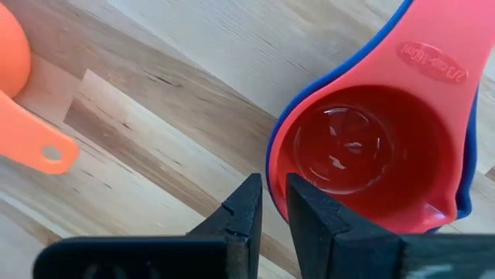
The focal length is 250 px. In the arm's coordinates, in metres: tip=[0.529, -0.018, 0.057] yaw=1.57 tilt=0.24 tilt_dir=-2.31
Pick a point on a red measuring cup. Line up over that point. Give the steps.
Red measuring cup: pixel (370, 136)
Spot straight below the gripper: (276, 182)
Offset right in the picture: about 0.050 m
Offset up in the picture: about 0.013 m
Picture right, in the arm's axes = (cos(yaw), sin(yaw)) = (cos(1.57), sin(1.57)) = (0.001, 1.000)
Picture up, in the arm's axes = (-sin(yaw), cos(yaw)) = (-1.000, 0.001)
Move = offset right * picture right + offset up * picture up = 0.050 * (0.001, 1.000) + 0.013 * (-1.000, 0.001) = (-0.013, 0.050) m
New position = tip + move = (0.529, -0.018) + (-0.013, 0.050) = (0.516, 0.032) m
Length of the move = sqrt((-0.013)^2 + 0.050^2) = 0.052 m
Lined up to begin with (within 0.02 m)? 0.052 >= 0.02, so no
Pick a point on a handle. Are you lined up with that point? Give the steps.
Handle: pixel (29, 136)
Spot straight below the gripper: (276, 182)
Offset right in the picture: about -0.137 m
Offset up in the picture: about 0.013 m
Picture right, in the arm's axes = (cos(yaw), sin(yaw)) = (cos(1.57), sin(1.57)) = (0.001, 1.000)
Picture up, in the arm's axes = (-sin(yaw), cos(yaw)) = (-1.000, 0.001)
Move = offset right * picture right + offset up * picture up = -0.137 * (0.001, 1.000) + 0.013 * (-1.000, 0.001) = (-0.013, -0.137) m
New position = tip + move = (0.529, -0.018) + (-0.013, -0.137) = (0.516, -0.155) m
Length of the move = sqrt((-0.013)^2 + (-0.137)^2) = 0.138 m
Lined up (within 0.02 m)? 0.138 >= 0.02, so no
